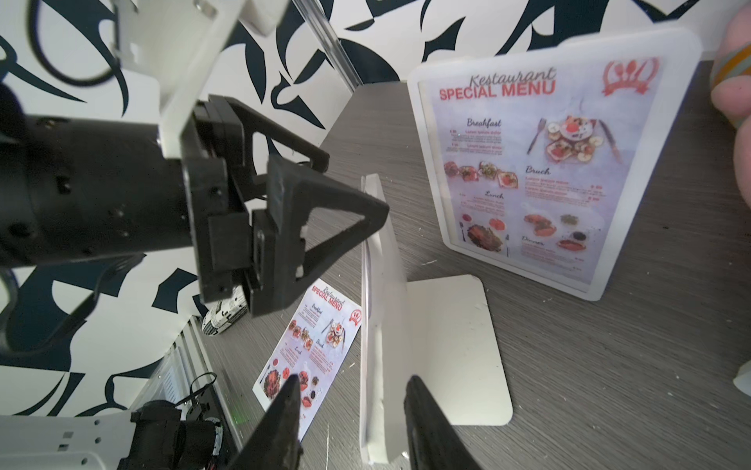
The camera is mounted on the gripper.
Prompt: Question for the scene: gripper goes 30 cm ahead in its facing direction — is the loose special menu at column 313, row 353 still beyond it?
Response: nope

Prompt: Sideways, where's the loose special menu at column 313, row 353 compared to the fingertips?
Response: 7.9 cm left

